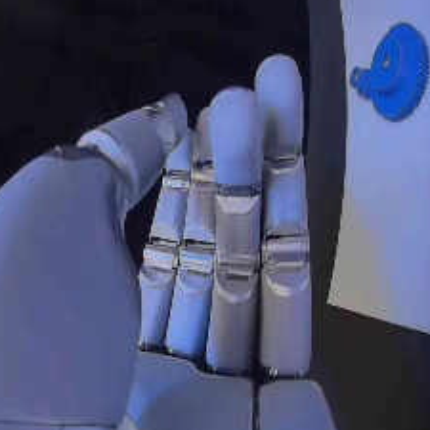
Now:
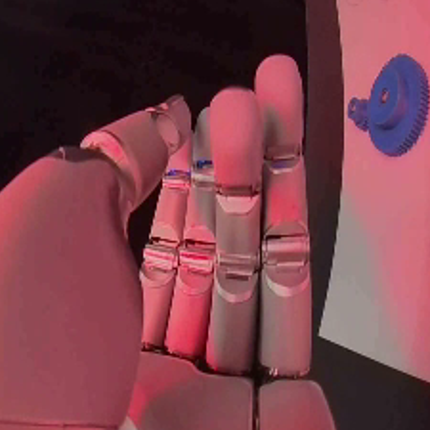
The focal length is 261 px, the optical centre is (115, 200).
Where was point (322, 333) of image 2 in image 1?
[329, 301]
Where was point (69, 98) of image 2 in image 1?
[72, 83]
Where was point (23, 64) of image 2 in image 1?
[25, 51]
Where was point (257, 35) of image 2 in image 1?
[258, 15]
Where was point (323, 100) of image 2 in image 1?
[326, 74]
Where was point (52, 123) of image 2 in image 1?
[55, 108]
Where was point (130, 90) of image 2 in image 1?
[133, 73]
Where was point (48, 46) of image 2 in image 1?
[49, 33]
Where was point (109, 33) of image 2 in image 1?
[110, 17]
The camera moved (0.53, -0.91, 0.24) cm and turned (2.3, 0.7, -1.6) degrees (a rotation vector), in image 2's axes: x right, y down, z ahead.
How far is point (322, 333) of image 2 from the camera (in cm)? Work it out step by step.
Match in image 1: (329, 301)
Lens distortion: too large to triangulate
Depth ~ 18.4 cm
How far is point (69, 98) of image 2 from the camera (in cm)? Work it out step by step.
Match in image 1: (72, 83)
Lens distortion: too large to triangulate
Depth ~ 71.7 cm
